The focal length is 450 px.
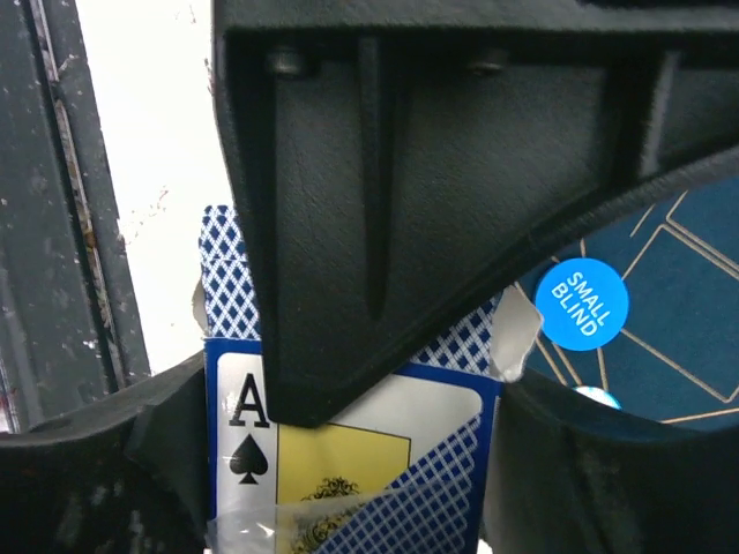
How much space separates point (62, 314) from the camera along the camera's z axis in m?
0.263

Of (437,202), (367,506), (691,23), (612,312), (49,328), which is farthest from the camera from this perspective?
(49,328)

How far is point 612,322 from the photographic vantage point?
0.796 feet

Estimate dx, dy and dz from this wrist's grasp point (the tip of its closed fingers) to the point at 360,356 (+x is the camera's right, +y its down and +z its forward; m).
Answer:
(0.004, -0.005, -0.065)

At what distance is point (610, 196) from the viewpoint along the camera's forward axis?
0.210ft

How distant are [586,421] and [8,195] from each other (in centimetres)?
31.8

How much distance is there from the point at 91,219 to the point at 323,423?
24.0 cm

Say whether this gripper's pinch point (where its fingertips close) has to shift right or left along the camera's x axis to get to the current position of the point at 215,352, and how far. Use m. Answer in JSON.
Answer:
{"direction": "left", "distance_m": 0.028}

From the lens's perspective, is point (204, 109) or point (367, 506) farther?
point (204, 109)

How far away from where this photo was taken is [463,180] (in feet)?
0.235

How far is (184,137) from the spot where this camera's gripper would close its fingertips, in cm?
17.7

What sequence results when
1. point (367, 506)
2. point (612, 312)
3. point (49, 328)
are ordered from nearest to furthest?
point (367, 506)
point (612, 312)
point (49, 328)

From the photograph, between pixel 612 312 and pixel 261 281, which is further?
pixel 612 312

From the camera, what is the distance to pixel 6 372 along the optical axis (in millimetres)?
263

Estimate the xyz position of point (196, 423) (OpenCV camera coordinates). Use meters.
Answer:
(-0.031, 0.025, 0.079)

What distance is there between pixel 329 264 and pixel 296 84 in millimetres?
30

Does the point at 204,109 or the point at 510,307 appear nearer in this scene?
the point at 510,307

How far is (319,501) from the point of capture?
0.099 metres

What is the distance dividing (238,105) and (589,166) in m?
0.053

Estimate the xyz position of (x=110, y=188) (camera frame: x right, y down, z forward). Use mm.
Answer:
(-152, -53, 260)

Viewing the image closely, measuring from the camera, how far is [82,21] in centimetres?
25.1

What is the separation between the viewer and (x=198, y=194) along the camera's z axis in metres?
0.256

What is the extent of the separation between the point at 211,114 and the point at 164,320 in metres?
0.120

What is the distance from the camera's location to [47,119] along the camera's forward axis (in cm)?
25.8

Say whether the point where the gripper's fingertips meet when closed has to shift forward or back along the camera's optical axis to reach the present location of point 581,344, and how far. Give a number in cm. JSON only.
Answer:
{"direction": "forward", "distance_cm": 9.4}

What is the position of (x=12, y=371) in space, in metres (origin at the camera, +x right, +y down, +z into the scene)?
(-0.213, 0.054, 0.264)

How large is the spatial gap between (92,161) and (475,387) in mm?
265
